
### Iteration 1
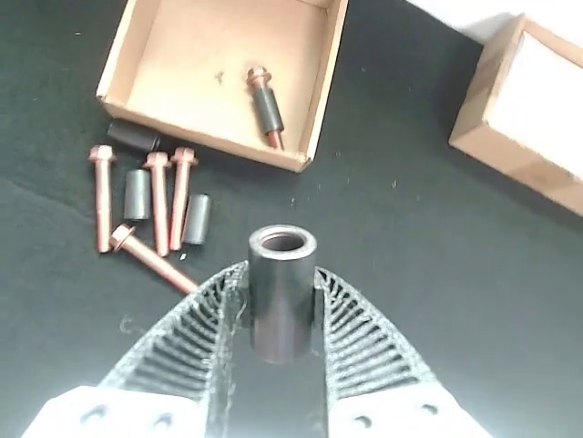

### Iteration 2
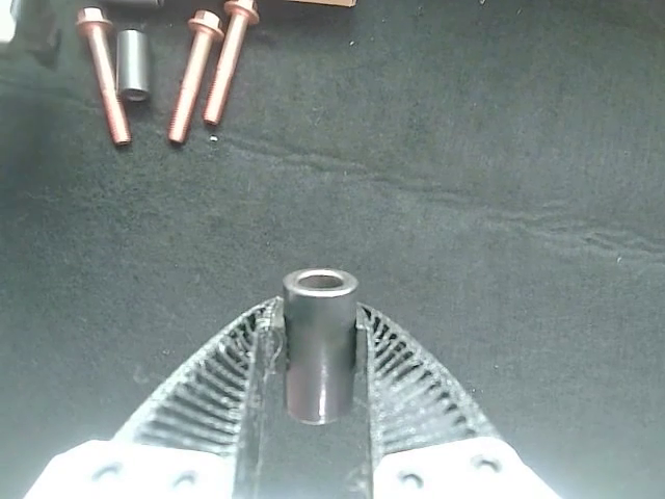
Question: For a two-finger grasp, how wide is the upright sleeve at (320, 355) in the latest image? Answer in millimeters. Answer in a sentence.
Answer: The width of the upright sleeve at (320, 355) in the latest image is 19 millimeters.

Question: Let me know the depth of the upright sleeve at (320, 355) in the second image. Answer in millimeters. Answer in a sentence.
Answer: Along the camera's viewing axis, the upright sleeve at (320, 355) in the second image is 122 millimeters out.

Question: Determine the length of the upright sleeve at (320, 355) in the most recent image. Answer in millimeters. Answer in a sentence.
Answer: The estimated length of the upright sleeve at (320, 355) in the most recent image is 42 millimeters.

